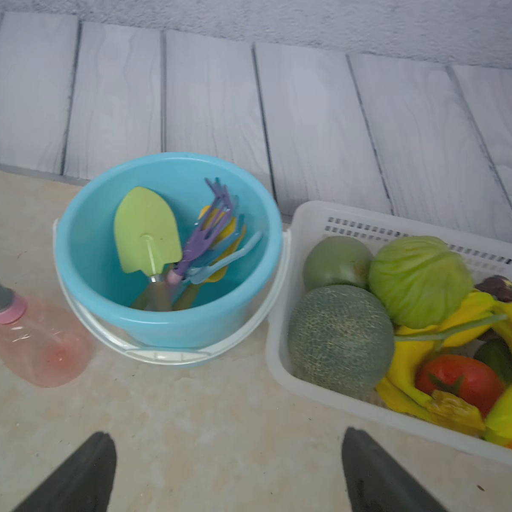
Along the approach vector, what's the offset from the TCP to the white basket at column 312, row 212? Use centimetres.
34.3 cm
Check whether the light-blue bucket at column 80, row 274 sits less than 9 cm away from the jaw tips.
No
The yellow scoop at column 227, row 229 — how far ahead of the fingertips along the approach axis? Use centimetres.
25.0 cm
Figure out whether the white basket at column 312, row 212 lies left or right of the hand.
Right
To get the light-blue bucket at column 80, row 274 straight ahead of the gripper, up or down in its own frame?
Down
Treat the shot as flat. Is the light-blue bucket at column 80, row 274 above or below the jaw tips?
Above
